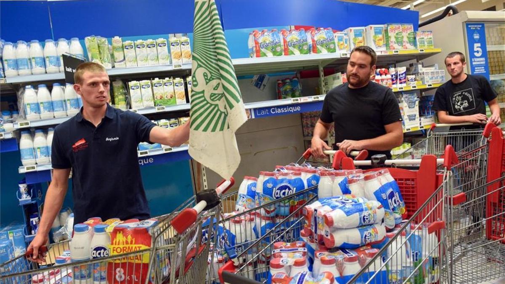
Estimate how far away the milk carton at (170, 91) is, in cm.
306.2
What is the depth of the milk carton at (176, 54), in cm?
306.4
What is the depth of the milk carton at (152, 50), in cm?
300.0
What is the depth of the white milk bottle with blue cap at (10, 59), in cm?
268.6
